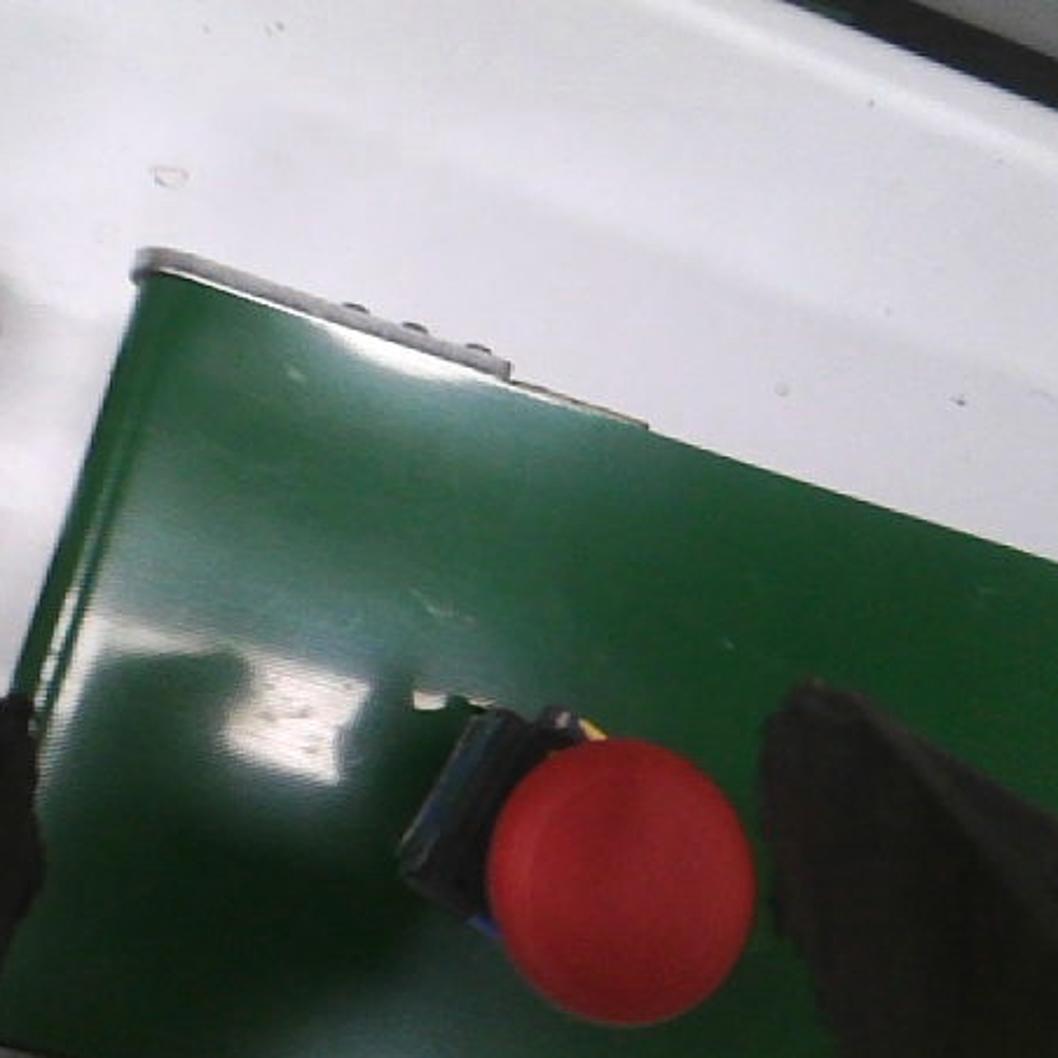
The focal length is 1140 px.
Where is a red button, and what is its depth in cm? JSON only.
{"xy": [619, 871], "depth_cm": 15.9}
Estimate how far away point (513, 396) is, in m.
0.242
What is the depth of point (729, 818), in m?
0.165
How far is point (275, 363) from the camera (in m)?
0.234
